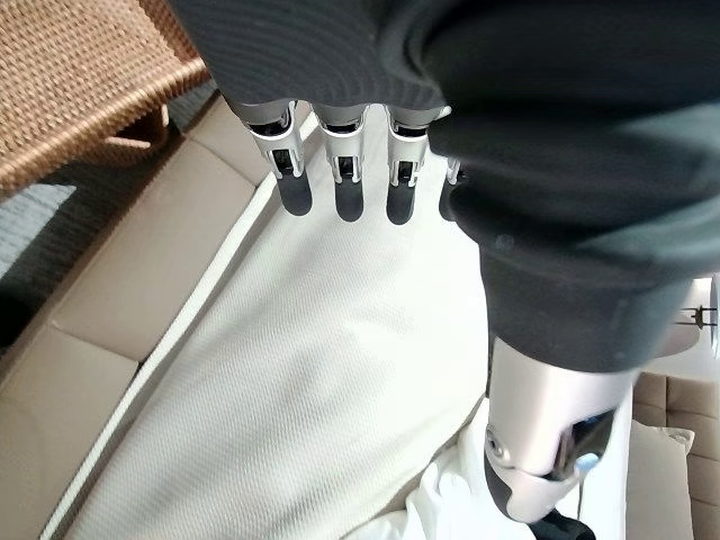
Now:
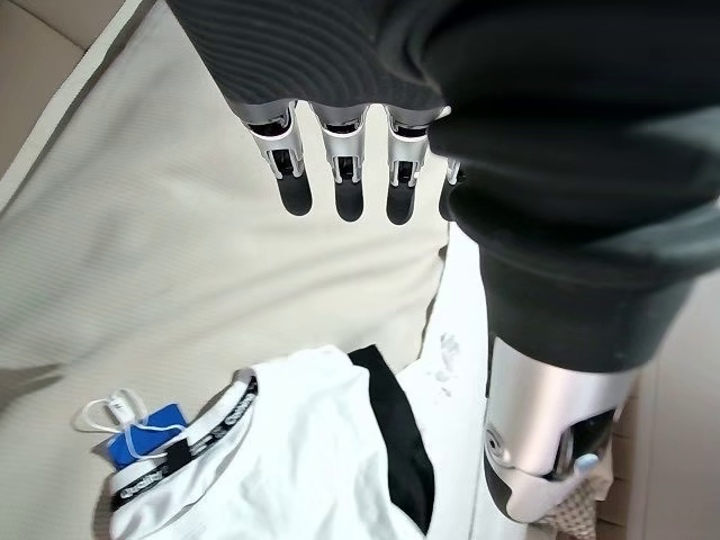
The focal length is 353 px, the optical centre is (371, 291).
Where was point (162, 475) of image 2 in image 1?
out of view
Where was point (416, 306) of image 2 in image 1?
hidden
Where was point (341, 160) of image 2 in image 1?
on the gripper
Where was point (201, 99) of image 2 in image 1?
[353, 230]
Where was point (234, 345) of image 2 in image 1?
[388, 480]
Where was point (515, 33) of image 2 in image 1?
on the gripper
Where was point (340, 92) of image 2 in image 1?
on the gripper
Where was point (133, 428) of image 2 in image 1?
out of view
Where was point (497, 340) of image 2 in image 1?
on the gripper
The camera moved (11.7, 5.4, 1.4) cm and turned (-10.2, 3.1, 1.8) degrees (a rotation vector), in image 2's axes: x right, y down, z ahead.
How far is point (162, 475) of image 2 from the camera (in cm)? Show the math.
In image 1: out of view, so can't triangulate
Depth by eye ≈ 26.8 cm
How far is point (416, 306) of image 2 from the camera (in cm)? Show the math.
In image 1: hidden, so can't triangulate
Depth by eye ≈ 51.6 cm
